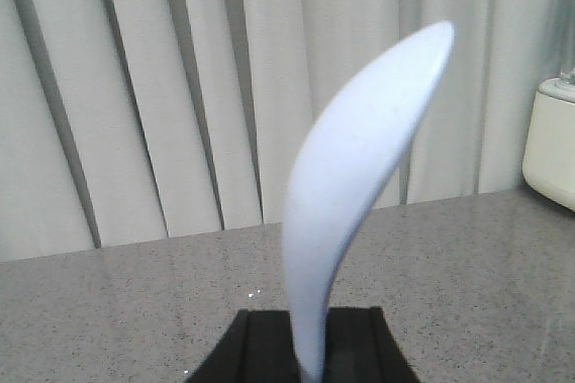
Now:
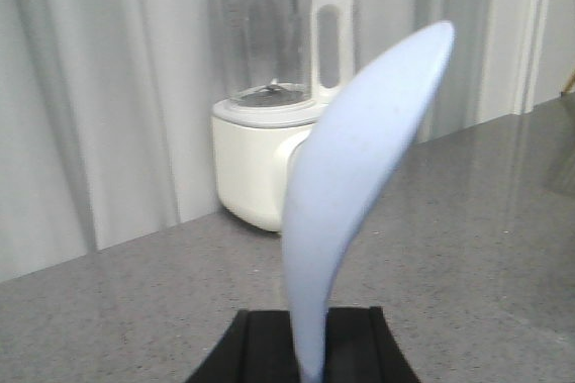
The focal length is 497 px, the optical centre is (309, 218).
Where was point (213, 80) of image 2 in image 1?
[545, 59]
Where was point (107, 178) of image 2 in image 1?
[429, 142]
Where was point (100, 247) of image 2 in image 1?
[407, 202]
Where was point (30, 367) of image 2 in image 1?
[374, 284]
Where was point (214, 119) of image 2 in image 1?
[540, 96]
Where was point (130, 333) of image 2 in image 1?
[454, 277]
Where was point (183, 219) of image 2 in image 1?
[481, 190]
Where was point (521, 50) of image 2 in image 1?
out of view
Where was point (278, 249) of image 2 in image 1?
out of view
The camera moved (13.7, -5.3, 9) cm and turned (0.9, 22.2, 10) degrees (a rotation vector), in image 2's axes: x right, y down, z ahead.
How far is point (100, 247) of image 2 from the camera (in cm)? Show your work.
Same point in image 1: (407, 202)
Lens distortion: small
Without the rotation = (407, 202) rotated by (-0.9, -22.2, -10) degrees = (209, 210)
Shift in x = 209 - 100 = 109 px
Pixels from centre = 209 - 309 = -100 px
Depth = (focal length * move right - pixels from centre * move ahead) / shift = (497 * 13.7 - (-100) * 9) / 109 = (6808.9 - (-900)) / 109 = 7708.9 / 109 = 70.7 cm
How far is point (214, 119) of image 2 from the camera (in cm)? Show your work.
Same point in image 1: (540, 96)
Lens distortion: small
Without the rotation = (540, 96) rotated by (-0.9, -22.2, -10) degrees = (312, 95)
Shift in x = 312 - 214 = 98 px
Pixels from centre = 312 - 309 = 3 px
Depth = (focal length * move right - pixels from centre * move ahead) / shift = (497 * 13.7 - 3 * 9) / 98 = (6808.9 - 27) / 98 = 6781.9 / 98 = 69.2 cm
